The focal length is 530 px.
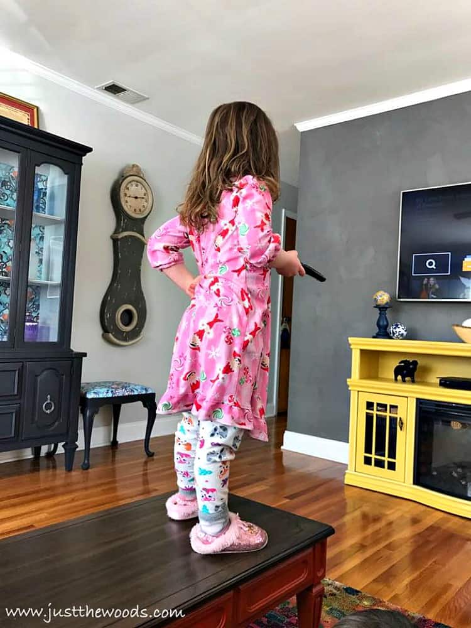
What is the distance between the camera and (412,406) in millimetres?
2953

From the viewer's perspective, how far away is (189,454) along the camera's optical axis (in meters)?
1.44

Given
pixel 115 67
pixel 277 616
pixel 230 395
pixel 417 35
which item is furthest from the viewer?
pixel 115 67

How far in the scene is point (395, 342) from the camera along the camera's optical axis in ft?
10.2

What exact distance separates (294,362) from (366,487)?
3.96 ft

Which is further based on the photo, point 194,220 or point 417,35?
point 417,35

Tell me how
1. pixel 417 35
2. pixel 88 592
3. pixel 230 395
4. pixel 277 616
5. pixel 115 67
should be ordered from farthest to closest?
pixel 115 67 > pixel 417 35 > pixel 277 616 > pixel 230 395 > pixel 88 592

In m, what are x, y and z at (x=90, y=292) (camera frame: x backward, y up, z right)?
(-3.78, 0.15, -1.03)

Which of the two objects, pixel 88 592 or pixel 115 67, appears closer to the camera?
pixel 88 592

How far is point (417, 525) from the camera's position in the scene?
2521 millimetres

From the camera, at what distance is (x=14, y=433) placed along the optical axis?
2.88 metres

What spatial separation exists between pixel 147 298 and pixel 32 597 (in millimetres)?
3277

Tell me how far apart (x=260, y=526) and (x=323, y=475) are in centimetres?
200

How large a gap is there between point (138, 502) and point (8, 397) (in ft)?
5.19

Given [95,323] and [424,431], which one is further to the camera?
[95,323]

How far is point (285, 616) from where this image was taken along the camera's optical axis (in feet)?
5.41

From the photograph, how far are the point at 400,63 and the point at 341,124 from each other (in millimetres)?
789

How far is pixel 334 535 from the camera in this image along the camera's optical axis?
7.62 ft

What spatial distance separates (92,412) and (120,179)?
1.71m

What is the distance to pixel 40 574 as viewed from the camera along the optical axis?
110 centimetres

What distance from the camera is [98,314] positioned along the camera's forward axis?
3.83m

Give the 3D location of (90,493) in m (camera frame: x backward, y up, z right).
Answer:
(-2.73, -0.92, -0.74)

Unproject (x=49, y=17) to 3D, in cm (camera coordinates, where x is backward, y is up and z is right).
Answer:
(-287, 159, -100)
